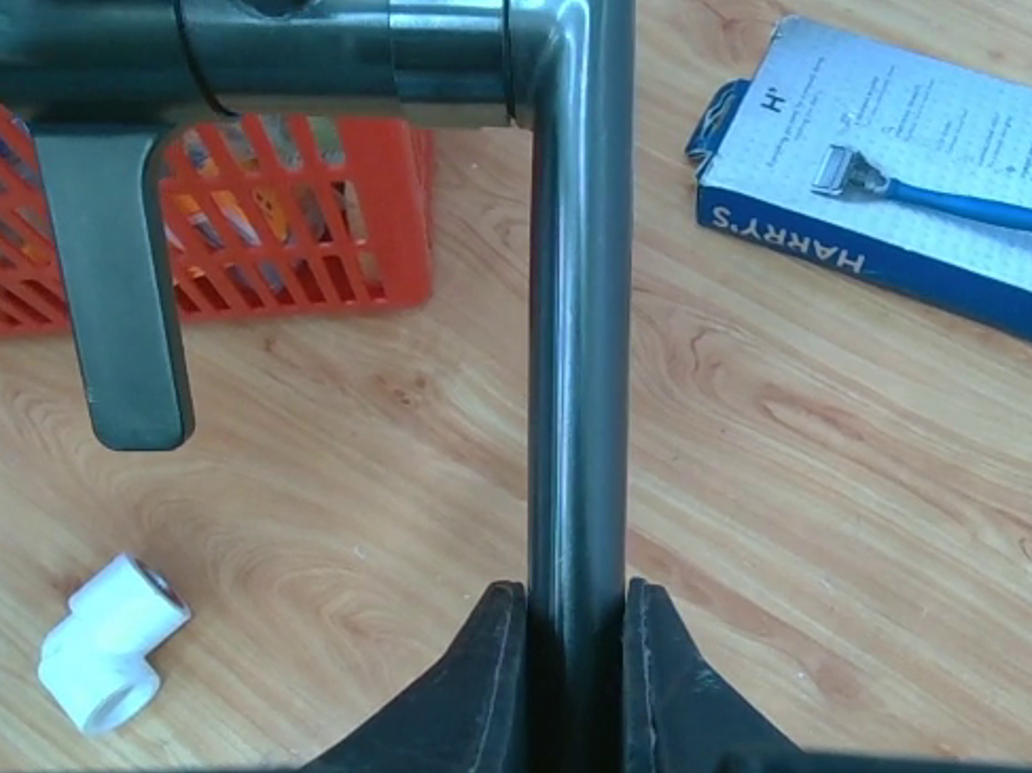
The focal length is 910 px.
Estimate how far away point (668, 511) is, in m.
0.395
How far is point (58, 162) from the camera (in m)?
0.124
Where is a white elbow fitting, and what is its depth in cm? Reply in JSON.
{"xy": [128, 613], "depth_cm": 35.3}
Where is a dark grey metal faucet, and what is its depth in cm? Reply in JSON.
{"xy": [115, 66], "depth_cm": 11.4}
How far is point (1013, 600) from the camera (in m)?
0.375
